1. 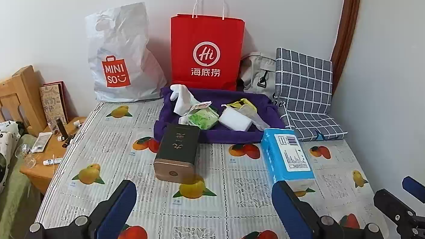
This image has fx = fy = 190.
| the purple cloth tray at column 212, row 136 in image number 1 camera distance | 464 millimetres |
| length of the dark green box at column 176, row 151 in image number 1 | 133 millimetres |
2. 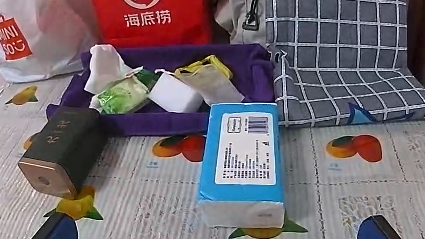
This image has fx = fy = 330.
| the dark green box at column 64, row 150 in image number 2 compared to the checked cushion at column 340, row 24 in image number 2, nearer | the dark green box |
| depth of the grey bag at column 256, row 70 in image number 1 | 614 millimetres |
